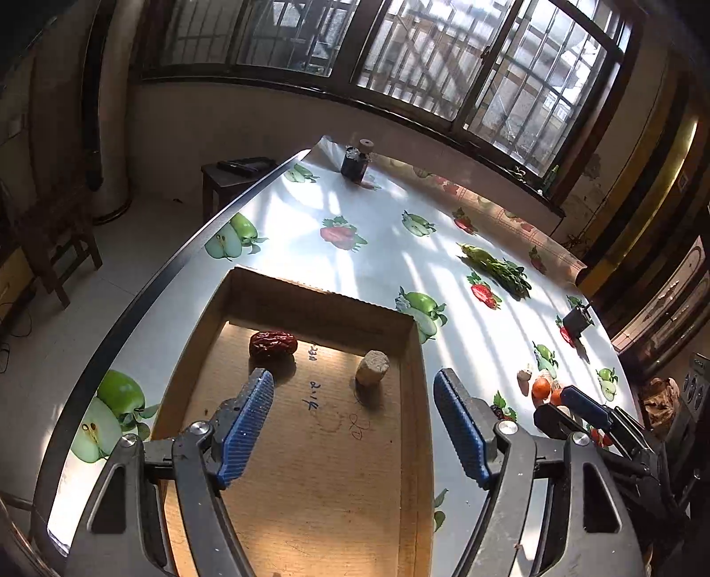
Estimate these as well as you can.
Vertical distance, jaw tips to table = 11.9 centimetres
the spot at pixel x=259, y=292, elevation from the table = 2.0 centimetres
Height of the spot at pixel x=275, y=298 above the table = 1.8 centimetres
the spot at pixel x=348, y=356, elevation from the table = 0.0 centimetres
